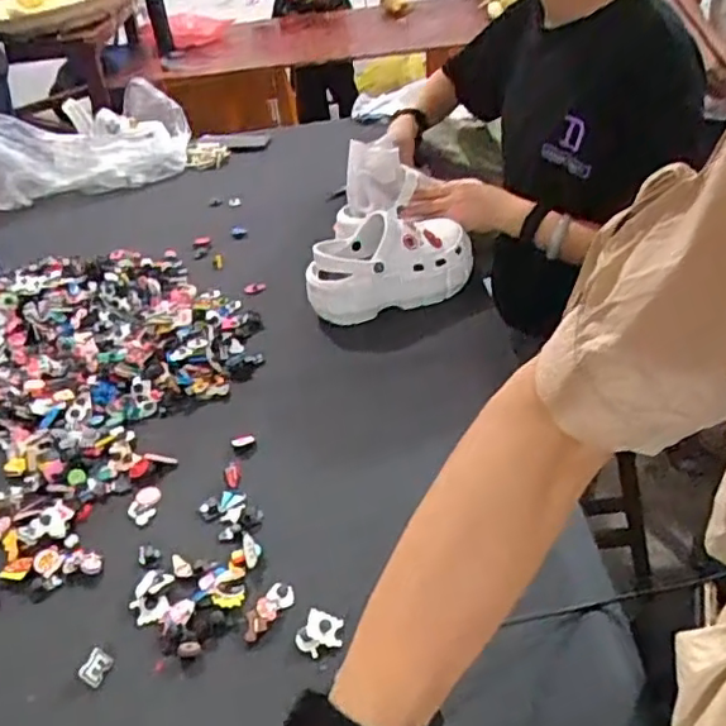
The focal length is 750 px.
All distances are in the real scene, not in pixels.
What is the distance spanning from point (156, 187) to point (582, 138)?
3.020ft

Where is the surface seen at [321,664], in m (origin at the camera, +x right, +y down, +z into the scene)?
(-0.034, 0.250, 0.620)

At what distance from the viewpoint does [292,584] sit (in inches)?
26.86

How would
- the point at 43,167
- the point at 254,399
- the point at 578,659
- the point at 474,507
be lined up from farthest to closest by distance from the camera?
the point at 43,167 > the point at 254,399 > the point at 578,659 > the point at 474,507

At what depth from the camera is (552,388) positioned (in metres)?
0.346

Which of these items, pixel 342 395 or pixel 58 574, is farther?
pixel 342 395

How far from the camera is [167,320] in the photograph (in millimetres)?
1063

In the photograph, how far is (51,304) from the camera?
1.114m

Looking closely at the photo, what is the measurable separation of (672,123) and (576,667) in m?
0.714

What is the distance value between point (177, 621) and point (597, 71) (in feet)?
2.674

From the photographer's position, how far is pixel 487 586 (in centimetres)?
34.8

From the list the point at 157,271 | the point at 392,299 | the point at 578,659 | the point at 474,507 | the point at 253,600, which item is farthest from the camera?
the point at 157,271

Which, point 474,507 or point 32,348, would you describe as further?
point 32,348

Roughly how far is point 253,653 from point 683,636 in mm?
346

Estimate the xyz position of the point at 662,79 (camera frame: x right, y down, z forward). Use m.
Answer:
(0.382, -0.362, 0.954)

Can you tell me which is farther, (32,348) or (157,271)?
(157,271)

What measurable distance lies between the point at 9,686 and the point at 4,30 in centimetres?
234.3

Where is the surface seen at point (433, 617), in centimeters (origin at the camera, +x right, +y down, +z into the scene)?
(3.2, 11.6, 34.1)

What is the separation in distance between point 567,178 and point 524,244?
0.105 m

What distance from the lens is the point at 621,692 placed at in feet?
1.900

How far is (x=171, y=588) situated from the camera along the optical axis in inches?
27.09

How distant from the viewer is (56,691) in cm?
62.7

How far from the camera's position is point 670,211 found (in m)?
0.319
